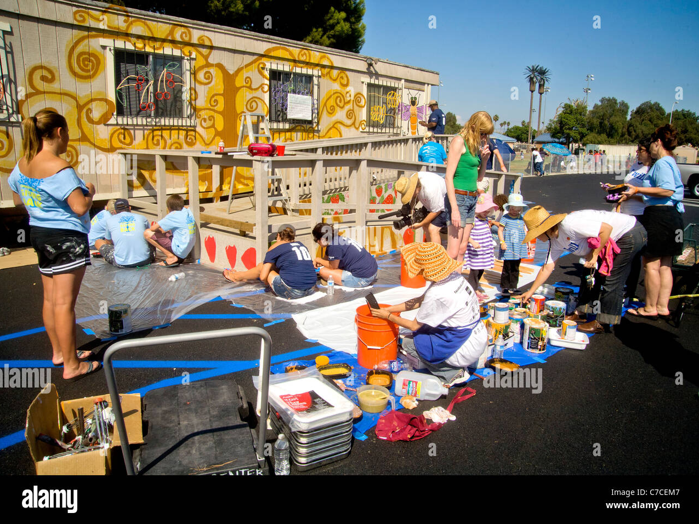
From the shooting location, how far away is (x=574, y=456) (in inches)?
126

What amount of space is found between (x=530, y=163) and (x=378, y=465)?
108ft

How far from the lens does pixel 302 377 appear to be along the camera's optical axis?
3737 millimetres

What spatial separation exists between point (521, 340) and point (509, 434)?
1.71m

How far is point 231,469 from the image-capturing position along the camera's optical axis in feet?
8.64

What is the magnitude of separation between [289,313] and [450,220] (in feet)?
7.52

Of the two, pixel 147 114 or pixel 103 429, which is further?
pixel 147 114

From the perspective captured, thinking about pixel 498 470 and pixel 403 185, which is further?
pixel 403 185

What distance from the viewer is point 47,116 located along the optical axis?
3704 mm

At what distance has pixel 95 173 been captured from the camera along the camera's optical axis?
8802 millimetres

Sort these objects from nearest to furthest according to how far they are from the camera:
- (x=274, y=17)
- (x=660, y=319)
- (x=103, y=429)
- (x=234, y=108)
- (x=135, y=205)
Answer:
(x=103, y=429) < (x=660, y=319) < (x=135, y=205) < (x=234, y=108) < (x=274, y=17)

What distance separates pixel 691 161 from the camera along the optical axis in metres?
40.1

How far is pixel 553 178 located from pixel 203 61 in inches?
943

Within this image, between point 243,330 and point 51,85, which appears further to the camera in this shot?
point 51,85

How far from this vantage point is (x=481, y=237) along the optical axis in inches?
253

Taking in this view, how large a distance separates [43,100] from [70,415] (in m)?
6.99

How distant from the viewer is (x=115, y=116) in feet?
29.3

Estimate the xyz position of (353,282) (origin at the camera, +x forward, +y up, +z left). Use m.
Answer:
(6.59, -0.27, -0.06)

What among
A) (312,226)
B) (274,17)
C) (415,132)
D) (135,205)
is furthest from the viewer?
(274,17)

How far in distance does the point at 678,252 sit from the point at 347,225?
4.56m

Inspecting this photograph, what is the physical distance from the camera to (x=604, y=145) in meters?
46.3

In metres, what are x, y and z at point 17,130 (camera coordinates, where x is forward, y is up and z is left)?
(7.89, 2.15, 5.42)

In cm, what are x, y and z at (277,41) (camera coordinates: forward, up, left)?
(1093, 500, 164)
